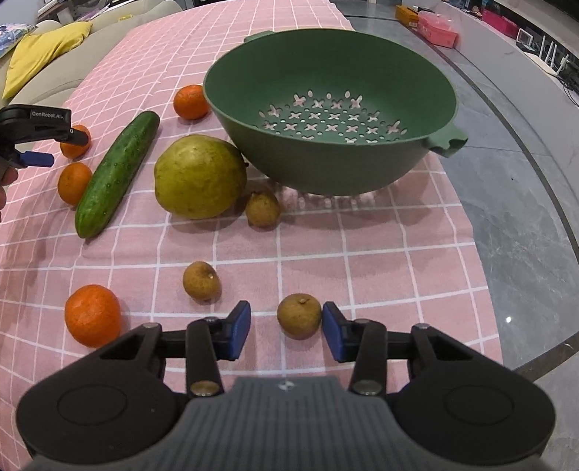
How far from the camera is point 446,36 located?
1240 millimetres

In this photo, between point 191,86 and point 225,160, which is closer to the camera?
point 225,160

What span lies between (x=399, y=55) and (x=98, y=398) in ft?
1.034

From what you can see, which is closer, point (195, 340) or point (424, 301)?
point (195, 340)

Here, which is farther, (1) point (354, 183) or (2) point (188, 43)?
(2) point (188, 43)

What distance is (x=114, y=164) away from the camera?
0.211 meters

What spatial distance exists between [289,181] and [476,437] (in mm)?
177

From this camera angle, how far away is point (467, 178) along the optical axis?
2.445ft

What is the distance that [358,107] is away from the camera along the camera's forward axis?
27.5 centimetres

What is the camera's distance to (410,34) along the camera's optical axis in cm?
141.0

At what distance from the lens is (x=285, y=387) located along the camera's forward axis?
55 mm

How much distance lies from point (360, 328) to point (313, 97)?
26.4 centimetres

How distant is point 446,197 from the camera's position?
212mm

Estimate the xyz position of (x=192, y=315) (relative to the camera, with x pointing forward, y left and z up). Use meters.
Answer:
(0.173, 0.065, -0.053)

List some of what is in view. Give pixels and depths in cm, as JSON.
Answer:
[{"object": "green colander", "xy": [329, 107], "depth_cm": 27.7}, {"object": "yellow-green pear", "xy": [199, 176], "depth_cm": 16.8}, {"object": "small brown longan", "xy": [298, 316], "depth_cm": 15.0}, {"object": "cucumber", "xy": [117, 173], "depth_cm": 21.2}]

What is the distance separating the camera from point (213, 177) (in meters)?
0.173

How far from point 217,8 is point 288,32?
0.630 metres

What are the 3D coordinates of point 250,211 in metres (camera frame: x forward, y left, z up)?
(0.193, 0.027, 0.017)
